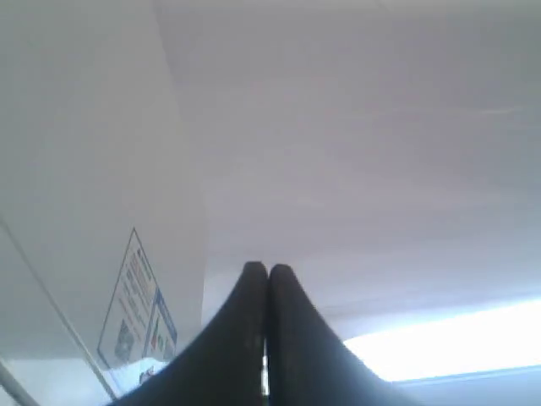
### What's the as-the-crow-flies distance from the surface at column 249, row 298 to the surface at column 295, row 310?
roughly 0.011 m

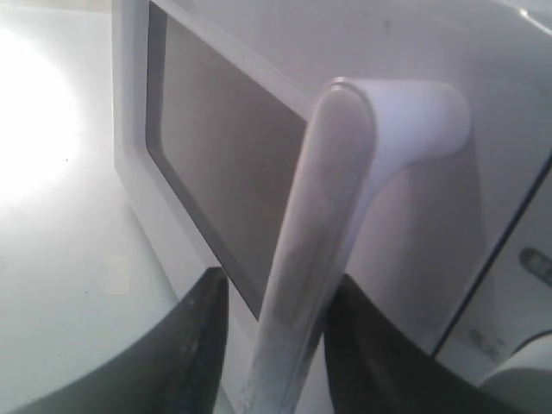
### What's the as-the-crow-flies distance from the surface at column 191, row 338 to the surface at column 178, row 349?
roughly 0.005 m

